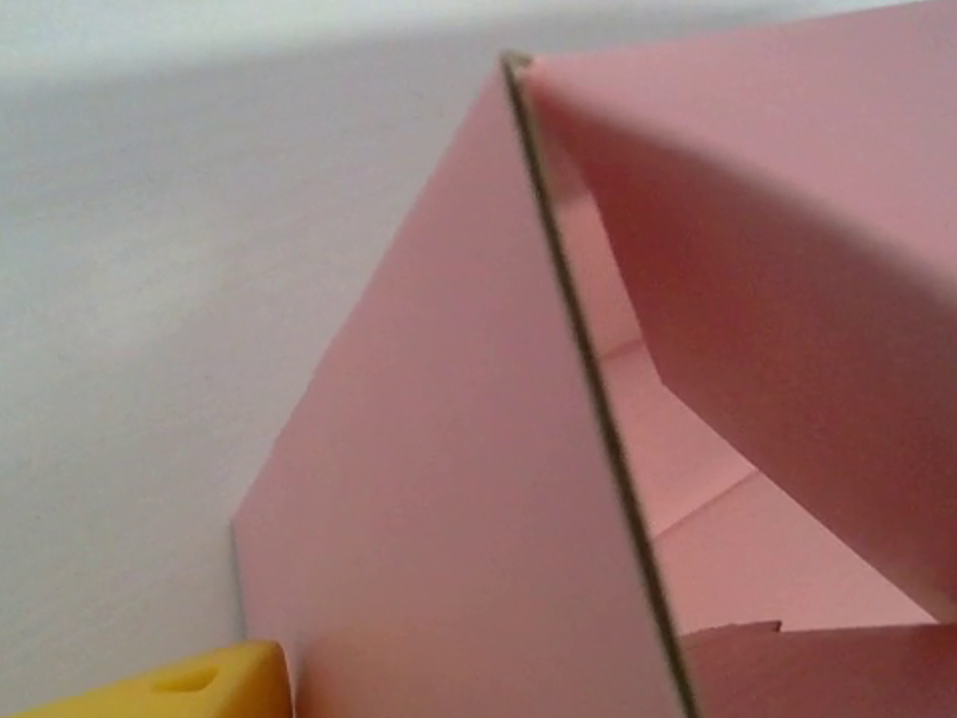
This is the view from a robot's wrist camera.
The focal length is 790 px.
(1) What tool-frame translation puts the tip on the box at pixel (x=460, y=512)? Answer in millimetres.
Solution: 4 millimetres to the left, 36 millimetres up, 16 millimetres back.
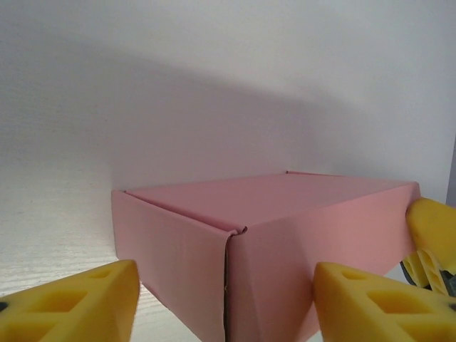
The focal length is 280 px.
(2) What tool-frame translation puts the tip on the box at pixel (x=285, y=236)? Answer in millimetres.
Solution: 18 millimetres to the right, 13 millimetres up, 5 millimetres forward.
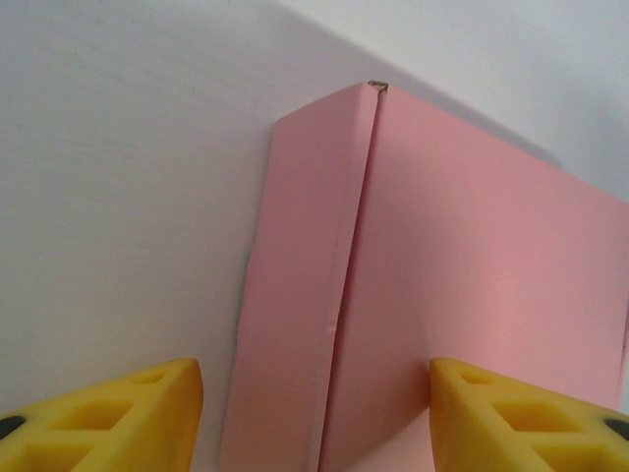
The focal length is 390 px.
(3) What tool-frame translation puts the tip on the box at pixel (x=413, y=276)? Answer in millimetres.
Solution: 21 millimetres to the right, 25 millimetres up, 6 millimetres forward.
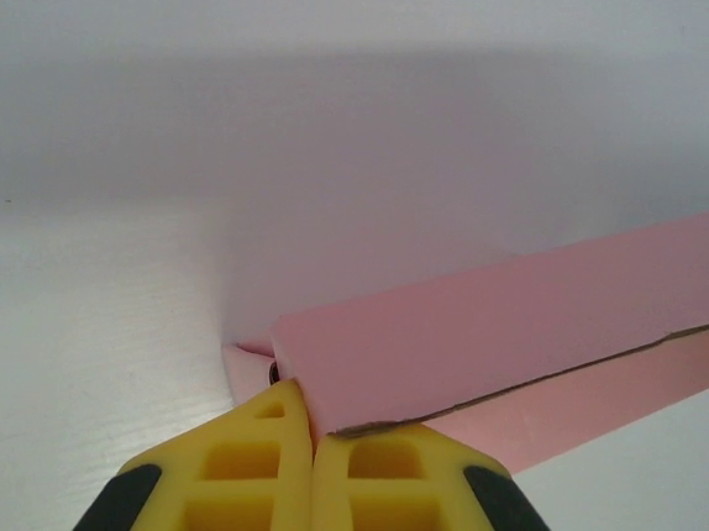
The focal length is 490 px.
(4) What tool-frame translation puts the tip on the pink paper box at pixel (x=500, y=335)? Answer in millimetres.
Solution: 34 millimetres to the right, 15 millimetres up, 6 millimetres forward.
